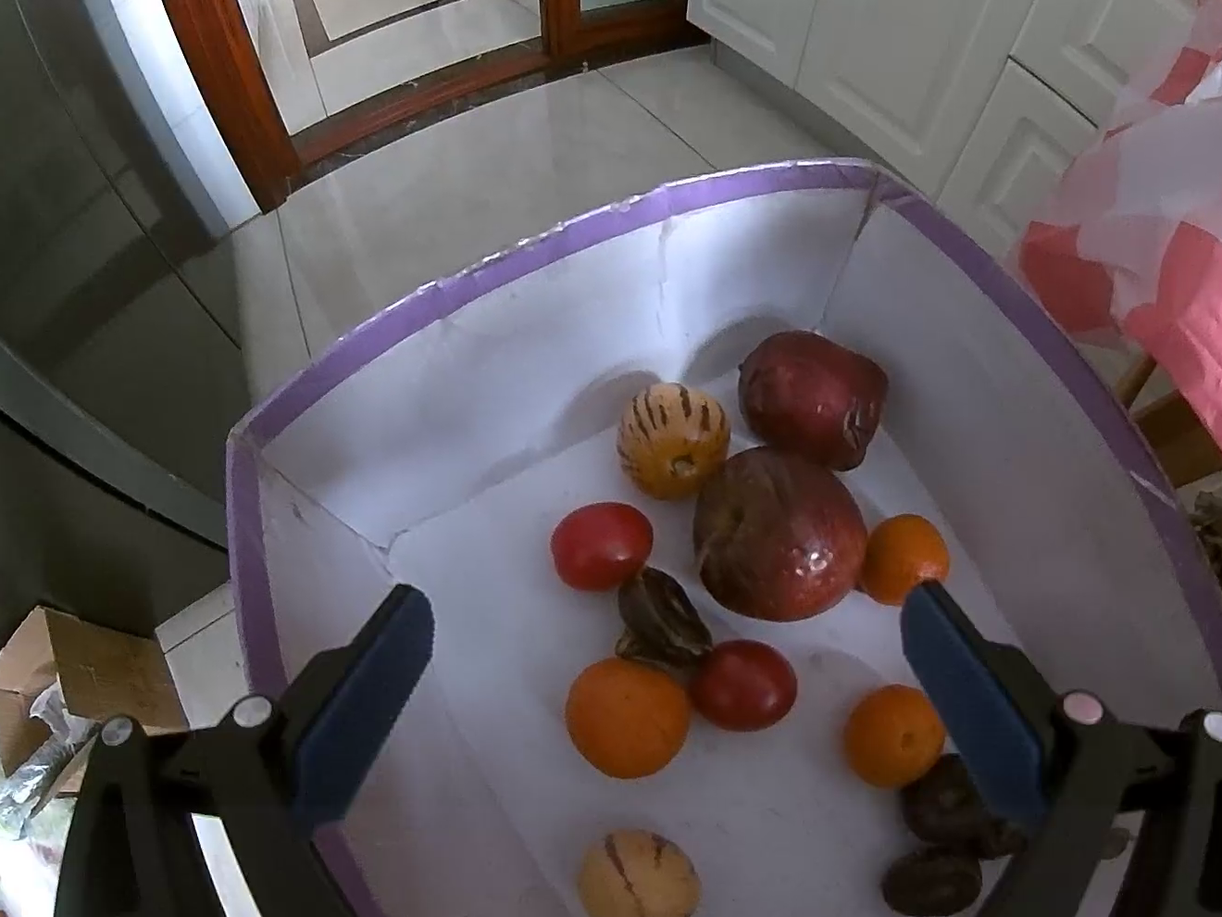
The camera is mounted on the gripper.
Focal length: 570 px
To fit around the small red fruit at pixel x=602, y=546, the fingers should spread 39 mm.
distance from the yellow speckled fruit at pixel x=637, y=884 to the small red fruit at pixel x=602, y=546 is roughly 128 mm
